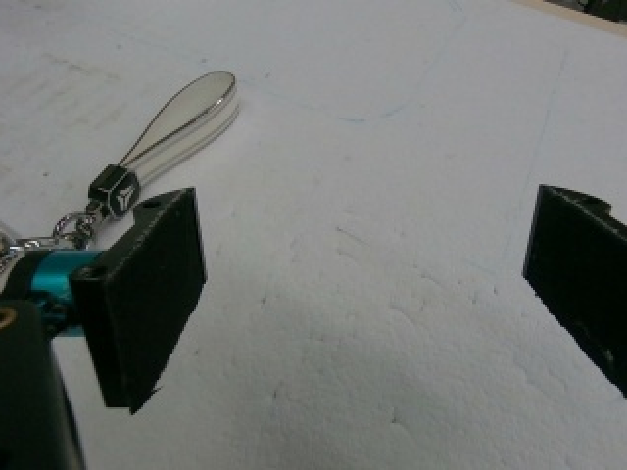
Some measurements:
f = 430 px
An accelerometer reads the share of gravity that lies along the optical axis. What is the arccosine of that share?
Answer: About 37°
